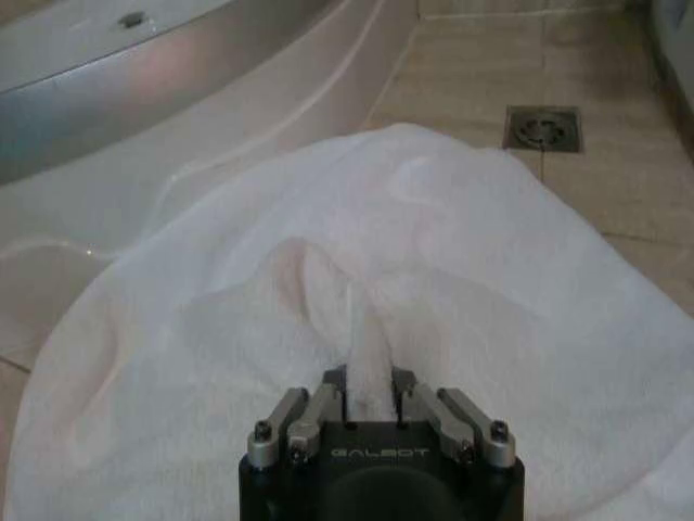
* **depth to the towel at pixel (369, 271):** 263 mm
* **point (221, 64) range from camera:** 366 mm
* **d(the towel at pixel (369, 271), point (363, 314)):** 56 mm
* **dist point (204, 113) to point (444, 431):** 341 mm
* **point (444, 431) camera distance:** 127 mm
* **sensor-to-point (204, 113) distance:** 363 mm
